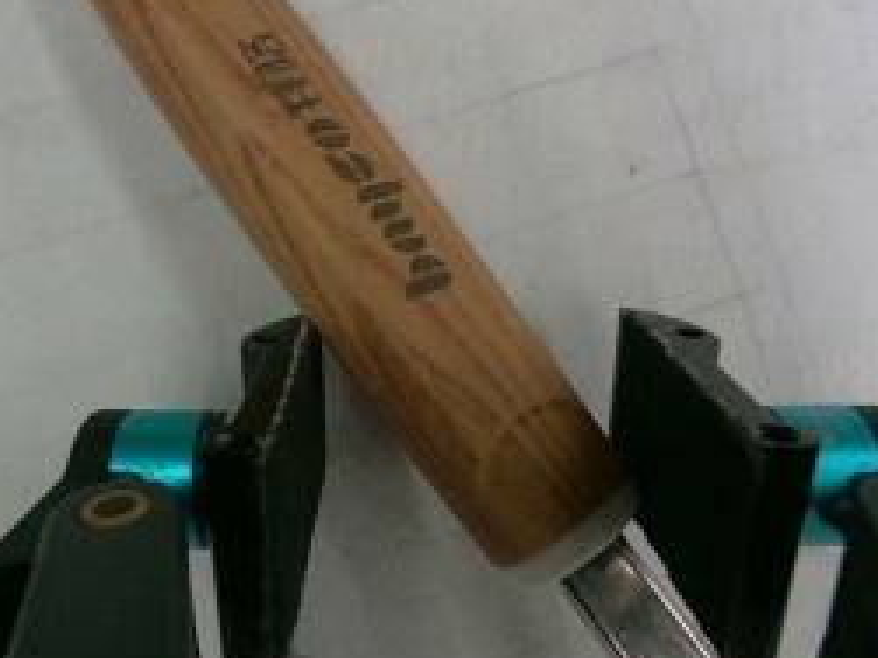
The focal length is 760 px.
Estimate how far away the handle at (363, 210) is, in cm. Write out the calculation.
True size ≈ 1.9 cm
Edges: (279, 273), (414, 174)
Size in pixels = √((414 - 279)² + (273 - 174)²) = 167 px
Depth = focal length · true size / size in pixels = 760 · 1.9 / 167 = 8.6 cm
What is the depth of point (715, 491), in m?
0.07
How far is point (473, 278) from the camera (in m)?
0.09
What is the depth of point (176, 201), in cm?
10.9
